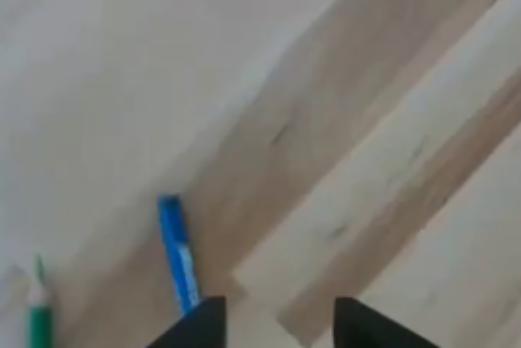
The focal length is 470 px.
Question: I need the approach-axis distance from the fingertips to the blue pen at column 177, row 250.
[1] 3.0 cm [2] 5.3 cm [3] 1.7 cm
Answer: 2

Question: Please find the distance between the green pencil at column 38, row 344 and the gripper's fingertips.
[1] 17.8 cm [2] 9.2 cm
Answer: 2

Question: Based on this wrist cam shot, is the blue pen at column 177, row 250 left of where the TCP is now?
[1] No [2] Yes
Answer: 2

